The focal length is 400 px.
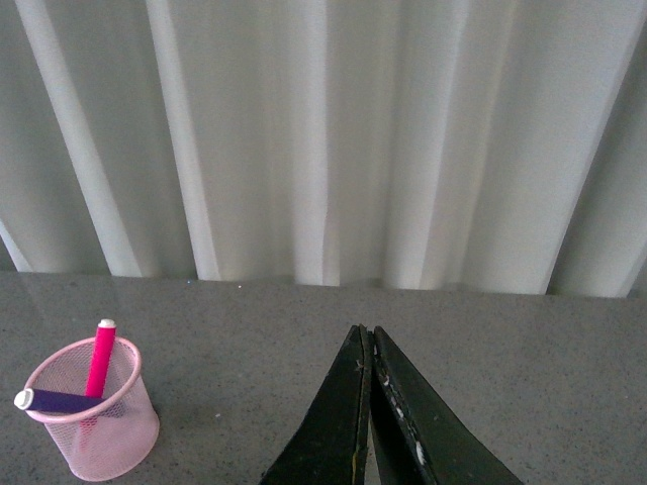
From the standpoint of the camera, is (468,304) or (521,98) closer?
(521,98)

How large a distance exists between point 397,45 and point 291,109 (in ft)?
0.480

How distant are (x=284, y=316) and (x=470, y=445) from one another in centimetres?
50.0

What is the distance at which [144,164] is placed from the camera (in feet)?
1.869

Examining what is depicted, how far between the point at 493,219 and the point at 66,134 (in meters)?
0.582

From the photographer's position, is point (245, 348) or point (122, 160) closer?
point (245, 348)

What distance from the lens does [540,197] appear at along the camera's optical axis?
0.522 m

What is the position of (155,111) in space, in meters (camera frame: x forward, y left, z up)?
(0.542, 0.229, 0.184)

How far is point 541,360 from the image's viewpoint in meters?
0.482

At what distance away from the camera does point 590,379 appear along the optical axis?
0.455 metres

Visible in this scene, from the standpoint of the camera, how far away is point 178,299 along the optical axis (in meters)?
0.583

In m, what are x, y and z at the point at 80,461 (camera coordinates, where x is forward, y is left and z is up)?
(0.337, 0.206, -0.181)

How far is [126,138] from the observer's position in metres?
0.538

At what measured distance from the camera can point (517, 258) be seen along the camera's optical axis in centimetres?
58.3

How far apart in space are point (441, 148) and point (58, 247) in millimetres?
602

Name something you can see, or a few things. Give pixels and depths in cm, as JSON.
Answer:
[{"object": "purple pen", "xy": [64, 403], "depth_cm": 31.4}, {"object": "cup", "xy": [96, 416], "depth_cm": 31.1}, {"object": "pink pen", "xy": [99, 358], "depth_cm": 35.2}]

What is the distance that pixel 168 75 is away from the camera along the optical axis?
0.449 m

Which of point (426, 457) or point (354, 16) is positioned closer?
point (426, 457)
